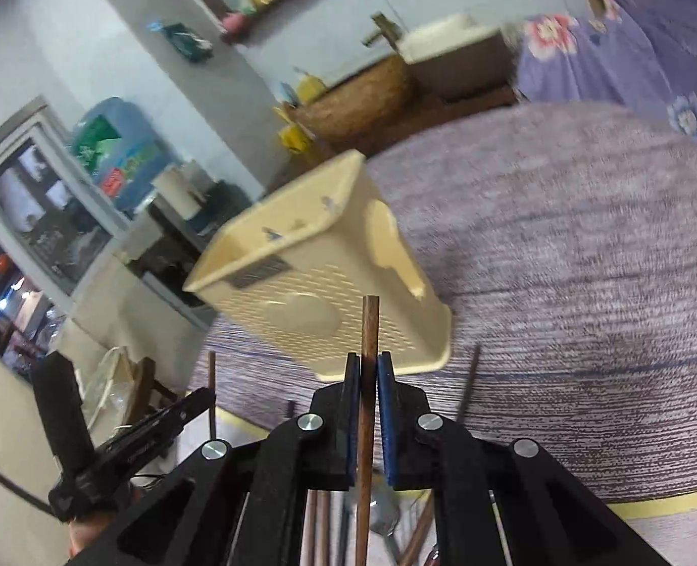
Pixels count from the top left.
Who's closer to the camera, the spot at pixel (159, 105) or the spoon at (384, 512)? spoon at (384, 512)
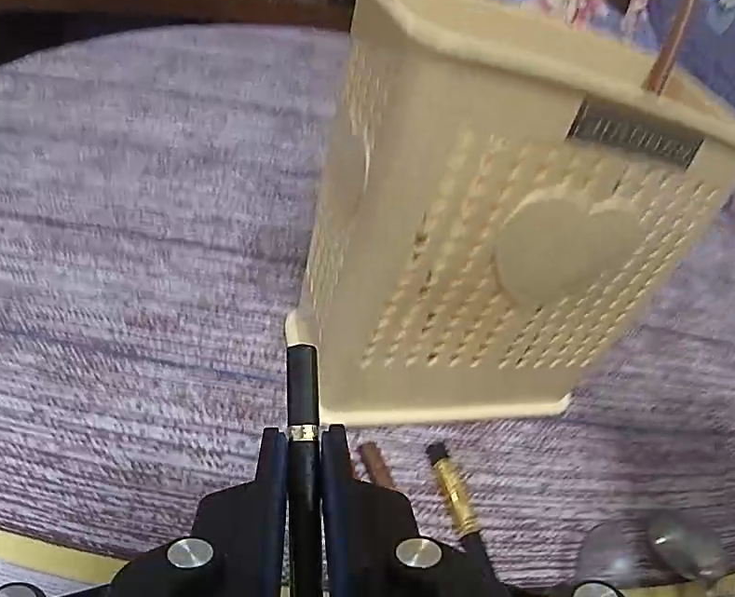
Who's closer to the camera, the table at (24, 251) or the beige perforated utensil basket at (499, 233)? beige perforated utensil basket
